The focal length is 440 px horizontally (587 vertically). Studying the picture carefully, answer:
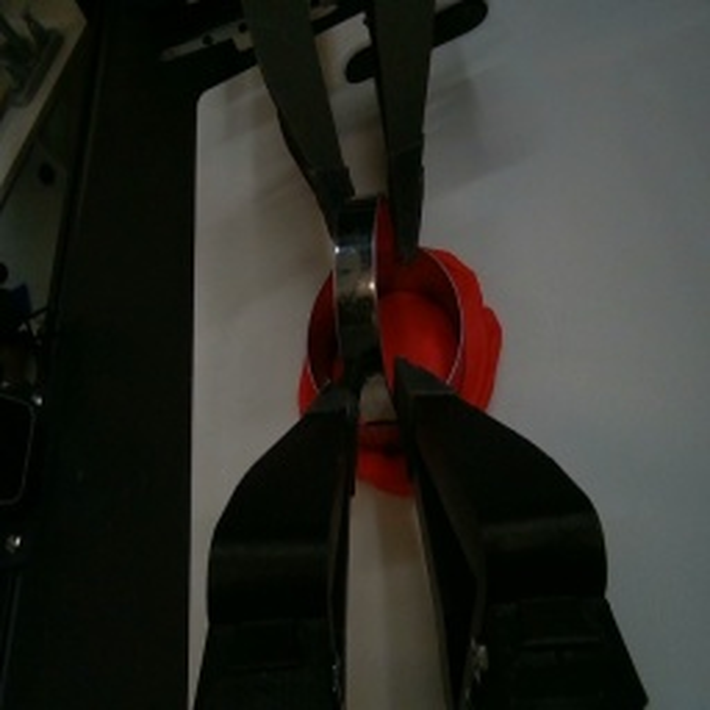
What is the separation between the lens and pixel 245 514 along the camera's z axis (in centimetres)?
7.7

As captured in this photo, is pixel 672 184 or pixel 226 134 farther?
pixel 226 134

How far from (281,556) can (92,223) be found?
0.249 meters

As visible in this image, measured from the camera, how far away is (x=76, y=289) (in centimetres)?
24.3

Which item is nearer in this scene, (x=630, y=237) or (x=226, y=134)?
(x=630, y=237)

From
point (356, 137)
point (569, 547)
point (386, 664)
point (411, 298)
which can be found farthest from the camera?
point (356, 137)

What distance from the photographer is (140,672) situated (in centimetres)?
16.6

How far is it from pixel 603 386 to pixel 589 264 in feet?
0.121

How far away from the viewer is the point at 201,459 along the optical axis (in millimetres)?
186

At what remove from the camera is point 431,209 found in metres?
0.191

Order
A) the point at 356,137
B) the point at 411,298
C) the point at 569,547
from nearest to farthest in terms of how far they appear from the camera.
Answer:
the point at 569,547
the point at 411,298
the point at 356,137

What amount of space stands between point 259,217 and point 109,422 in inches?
4.10

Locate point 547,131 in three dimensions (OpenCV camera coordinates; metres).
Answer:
(0.084, -0.072, 0.186)

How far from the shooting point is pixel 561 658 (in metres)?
0.065

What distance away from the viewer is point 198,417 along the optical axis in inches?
7.60

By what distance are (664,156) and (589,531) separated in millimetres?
150

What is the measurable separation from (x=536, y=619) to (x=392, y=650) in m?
0.087

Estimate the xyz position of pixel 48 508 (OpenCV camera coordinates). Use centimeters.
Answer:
(-14.4, 5.4, 20.3)

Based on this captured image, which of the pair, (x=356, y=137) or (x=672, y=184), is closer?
(x=672, y=184)

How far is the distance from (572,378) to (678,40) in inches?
4.89

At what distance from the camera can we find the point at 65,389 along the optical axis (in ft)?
0.731

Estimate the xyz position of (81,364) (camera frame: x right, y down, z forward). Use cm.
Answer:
(-14.1, 0.3, 22.4)

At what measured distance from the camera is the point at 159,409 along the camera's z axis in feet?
0.658
